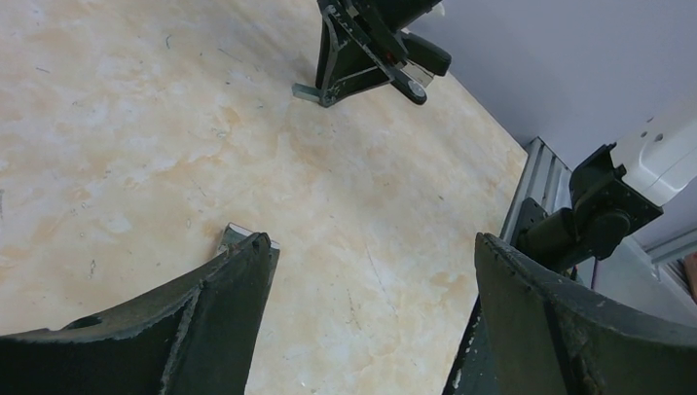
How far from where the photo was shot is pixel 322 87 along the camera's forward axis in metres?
0.406

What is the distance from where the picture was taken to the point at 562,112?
0.702 meters

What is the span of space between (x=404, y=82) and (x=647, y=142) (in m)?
0.286

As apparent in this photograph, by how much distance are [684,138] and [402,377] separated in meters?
0.316

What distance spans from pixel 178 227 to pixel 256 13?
285mm

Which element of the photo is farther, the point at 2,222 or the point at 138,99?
the point at 138,99

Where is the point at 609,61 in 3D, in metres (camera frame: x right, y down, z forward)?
(0.412, -0.214, 0.633)

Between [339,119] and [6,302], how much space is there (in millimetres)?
306

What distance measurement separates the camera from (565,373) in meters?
0.078

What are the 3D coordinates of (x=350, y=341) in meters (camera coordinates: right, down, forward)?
(0.002, 0.103, 0.304)

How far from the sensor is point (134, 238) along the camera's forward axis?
0.259m

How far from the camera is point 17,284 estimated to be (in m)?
0.216

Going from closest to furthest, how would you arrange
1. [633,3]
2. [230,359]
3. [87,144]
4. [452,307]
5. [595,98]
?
1. [230,359]
2. [87,144]
3. [452,307]
4. [633,3]
5. [595,98]

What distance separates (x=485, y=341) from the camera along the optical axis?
37.8cm

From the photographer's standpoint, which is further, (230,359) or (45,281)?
(45,281)

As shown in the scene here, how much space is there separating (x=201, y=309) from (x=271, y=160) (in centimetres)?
27.3

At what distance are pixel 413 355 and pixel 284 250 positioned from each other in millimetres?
129

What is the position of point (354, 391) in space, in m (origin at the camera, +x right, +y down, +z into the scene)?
(0.005, 0.130, 0.284)

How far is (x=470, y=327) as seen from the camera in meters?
0.381

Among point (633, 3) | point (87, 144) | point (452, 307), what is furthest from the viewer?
point (633, 3)

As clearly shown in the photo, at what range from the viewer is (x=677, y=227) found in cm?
70.3

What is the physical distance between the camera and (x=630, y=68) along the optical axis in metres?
0.623

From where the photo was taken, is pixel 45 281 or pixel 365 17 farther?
pixel 365 17
